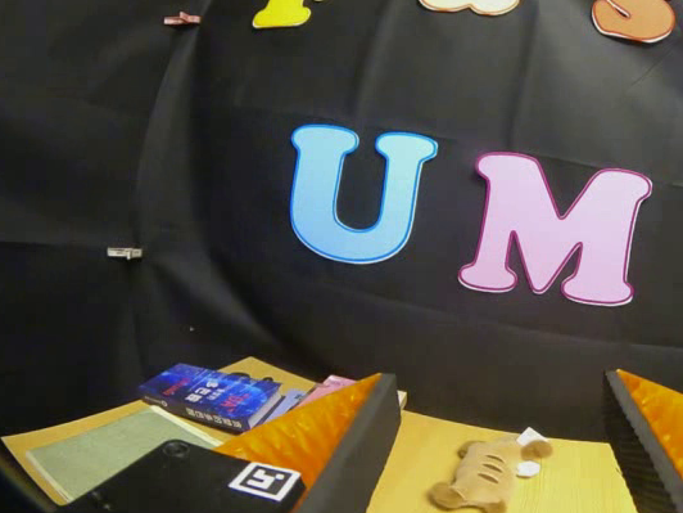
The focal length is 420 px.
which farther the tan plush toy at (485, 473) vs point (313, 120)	point (313, 120)
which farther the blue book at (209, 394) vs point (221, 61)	point (221, 61)
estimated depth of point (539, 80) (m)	0.69
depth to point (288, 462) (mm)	97
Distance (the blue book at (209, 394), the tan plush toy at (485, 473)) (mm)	502
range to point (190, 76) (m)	1.14
